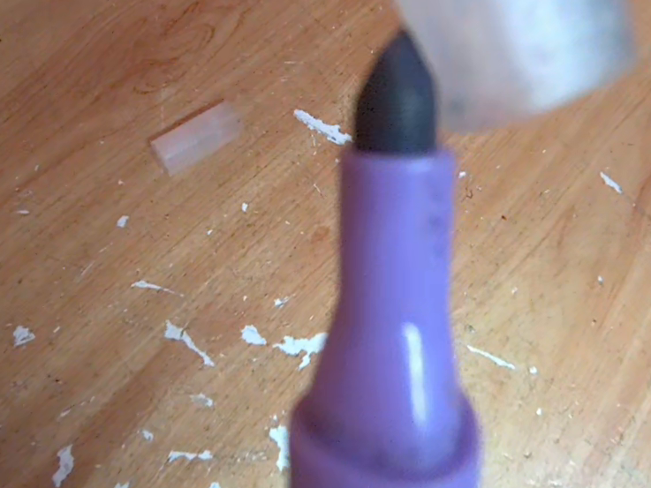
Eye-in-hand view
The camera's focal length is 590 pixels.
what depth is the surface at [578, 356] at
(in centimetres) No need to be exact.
~25 cm
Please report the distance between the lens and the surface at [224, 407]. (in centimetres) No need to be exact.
~22 cm
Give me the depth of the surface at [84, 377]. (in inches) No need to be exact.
~9 in
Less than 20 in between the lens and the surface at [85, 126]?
yes
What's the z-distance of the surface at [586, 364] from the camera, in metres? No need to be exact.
~0.25 m
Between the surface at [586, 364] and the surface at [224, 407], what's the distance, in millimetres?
~147 mm
